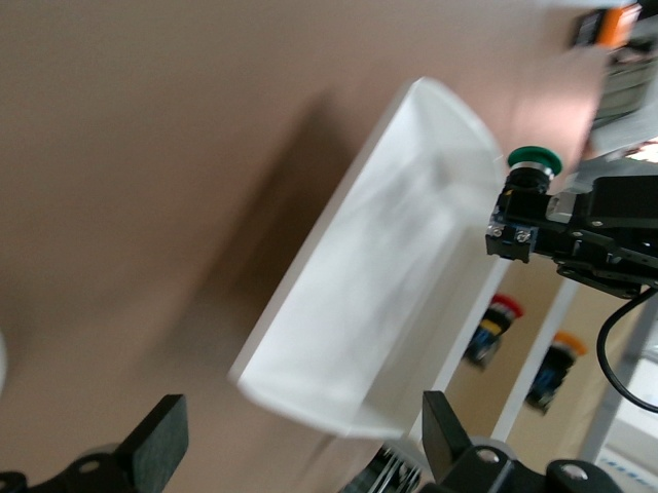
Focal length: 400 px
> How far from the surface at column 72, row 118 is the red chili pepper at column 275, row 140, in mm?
This photo doesn't show any red chili pepper.
> The surface at column 306, row 184 — depth, in mm?
368 mm
> Locate a button with one point.
column 531, row 169
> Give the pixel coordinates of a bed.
This photo doesn't show any bed.
